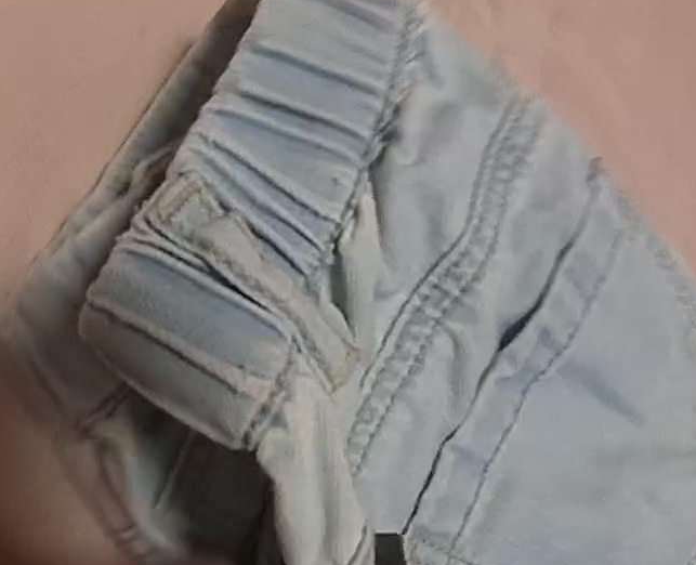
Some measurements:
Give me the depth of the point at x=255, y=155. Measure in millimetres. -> 127 millimetres
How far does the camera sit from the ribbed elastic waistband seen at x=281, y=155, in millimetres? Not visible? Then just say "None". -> 129 millimetres
